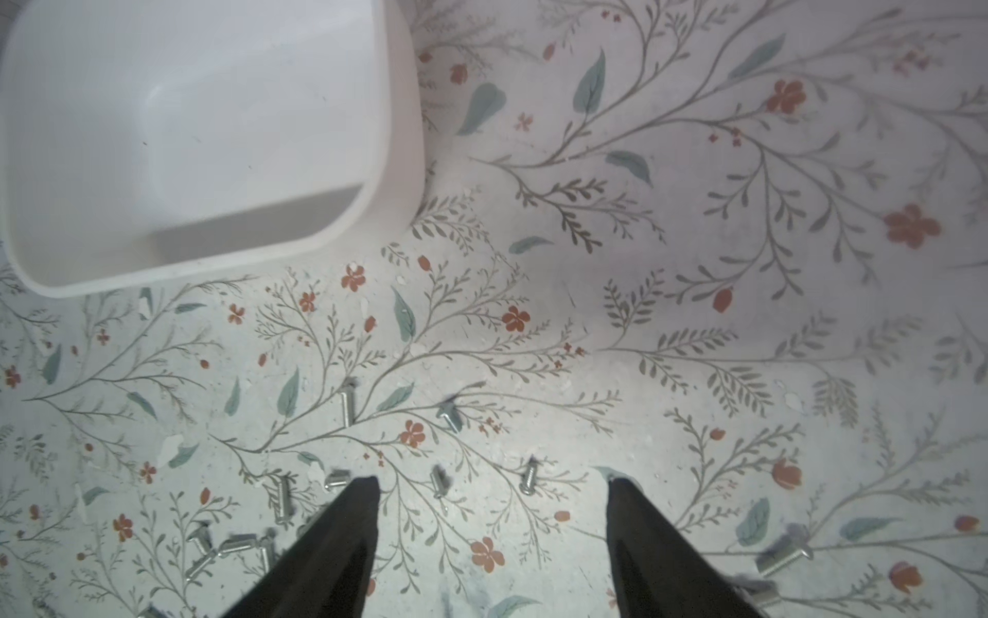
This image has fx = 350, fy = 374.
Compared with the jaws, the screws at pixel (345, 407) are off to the left.
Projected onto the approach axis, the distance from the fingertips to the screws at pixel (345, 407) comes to 10 centimeters.
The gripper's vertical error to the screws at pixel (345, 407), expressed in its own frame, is 6 centimeters down.
